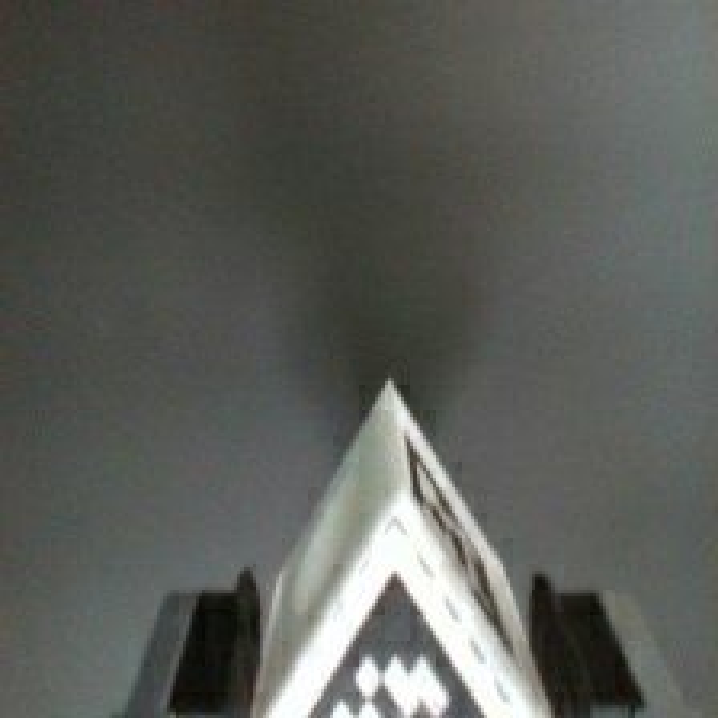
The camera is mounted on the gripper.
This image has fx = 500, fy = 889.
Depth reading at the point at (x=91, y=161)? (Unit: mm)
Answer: approx. 107 millimetres
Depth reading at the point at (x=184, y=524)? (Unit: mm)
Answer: approx. 119 millimetres
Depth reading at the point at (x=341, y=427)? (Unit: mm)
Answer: approx. 116 millimetres
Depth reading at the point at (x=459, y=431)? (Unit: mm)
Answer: approx. 117 millimetres
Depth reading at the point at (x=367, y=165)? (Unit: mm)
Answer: approx. 108 millimetres
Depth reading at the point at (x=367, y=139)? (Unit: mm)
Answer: approx. 108 millimetres
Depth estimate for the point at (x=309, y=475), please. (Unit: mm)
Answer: approx. 118 millimetres
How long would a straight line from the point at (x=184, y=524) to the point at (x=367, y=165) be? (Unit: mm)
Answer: approx. 63 millimetres
